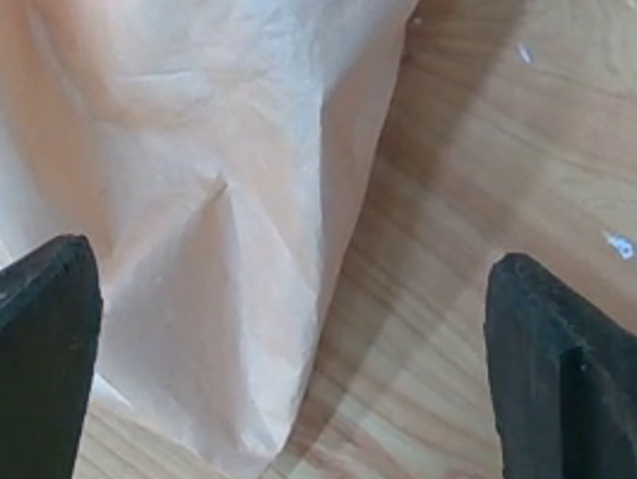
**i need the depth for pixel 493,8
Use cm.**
22.6

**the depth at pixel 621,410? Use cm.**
8.5

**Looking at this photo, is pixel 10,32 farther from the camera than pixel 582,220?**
No.

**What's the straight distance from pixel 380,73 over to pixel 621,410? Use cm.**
13.2

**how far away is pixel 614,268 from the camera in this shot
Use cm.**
22.3

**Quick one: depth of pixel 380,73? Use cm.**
20.8

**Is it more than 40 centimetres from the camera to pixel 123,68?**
No.

